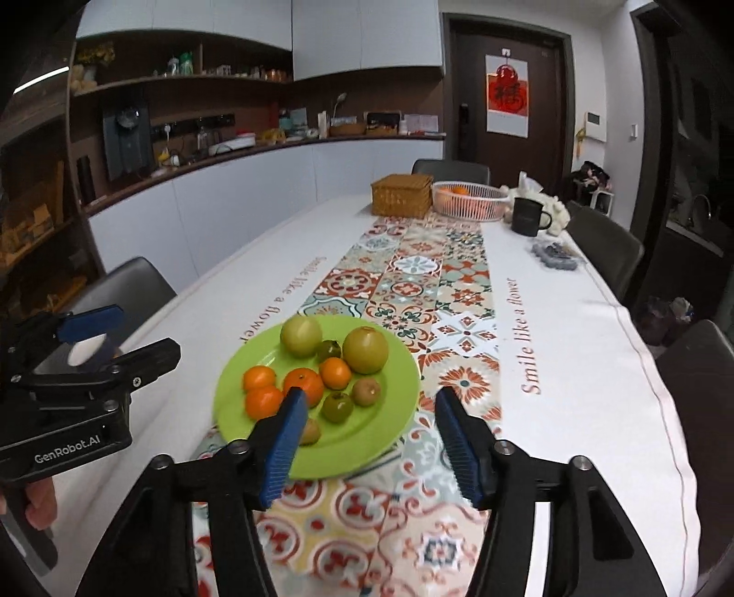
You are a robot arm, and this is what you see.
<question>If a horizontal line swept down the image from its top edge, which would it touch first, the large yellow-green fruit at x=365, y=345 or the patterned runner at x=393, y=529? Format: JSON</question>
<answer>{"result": "the large yellow-green fruit"}</answer>
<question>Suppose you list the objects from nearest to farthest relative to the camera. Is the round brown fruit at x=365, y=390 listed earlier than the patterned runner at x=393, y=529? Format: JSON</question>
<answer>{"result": "no"}</answer>
